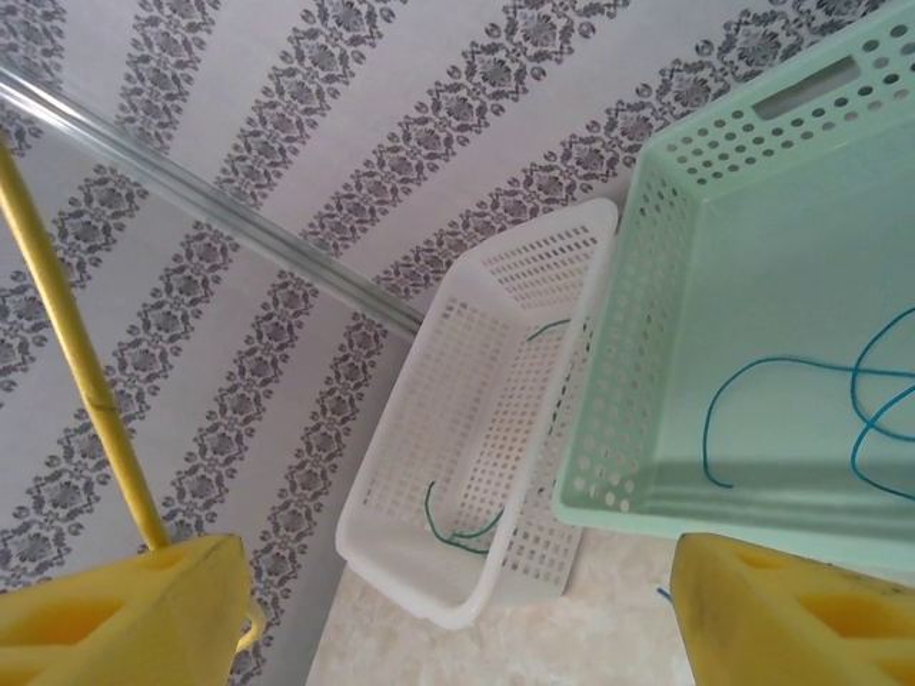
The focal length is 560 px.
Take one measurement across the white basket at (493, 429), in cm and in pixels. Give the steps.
Real span ≈ 34.8 cm
Edge pixels: (430, 621), (568, 208)
Span in the image = √((568 − 430)² + (621 − 208)²) = 435 px
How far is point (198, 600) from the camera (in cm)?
7.8
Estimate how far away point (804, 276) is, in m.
0.393
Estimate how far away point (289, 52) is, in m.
0.570
